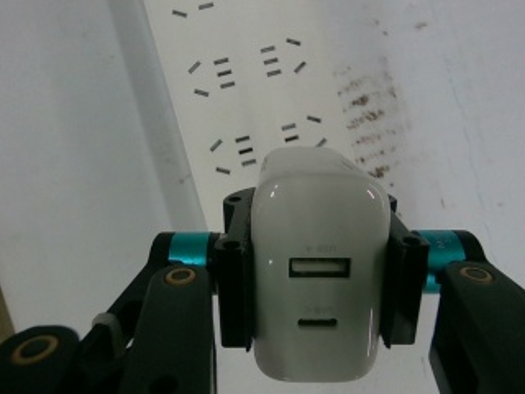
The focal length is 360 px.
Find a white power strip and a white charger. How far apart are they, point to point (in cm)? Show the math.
White power strip: at (241, 48), depth ≈ 18.6 cm
White charger: at (320, 204), depth ≈ 7.7 cm
Offset across the image ≈ 8.3 cm
Depth offset = 18.6 − 7.7 = 10.9 cm
Total distance = √(offset across the image² + depth offset²) = √(8.3² + 10.9²) = 13.7 cm
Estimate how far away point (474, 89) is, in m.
0.224
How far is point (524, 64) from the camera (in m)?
0.225
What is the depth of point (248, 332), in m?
0.084
